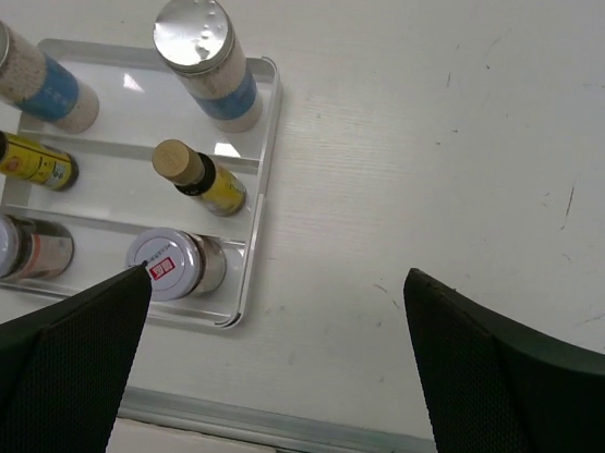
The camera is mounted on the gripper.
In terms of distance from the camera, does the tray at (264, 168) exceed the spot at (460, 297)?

Yes

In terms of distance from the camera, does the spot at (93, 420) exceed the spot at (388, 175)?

No

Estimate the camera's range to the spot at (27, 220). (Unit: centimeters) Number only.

40.6

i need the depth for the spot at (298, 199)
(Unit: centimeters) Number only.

44.9

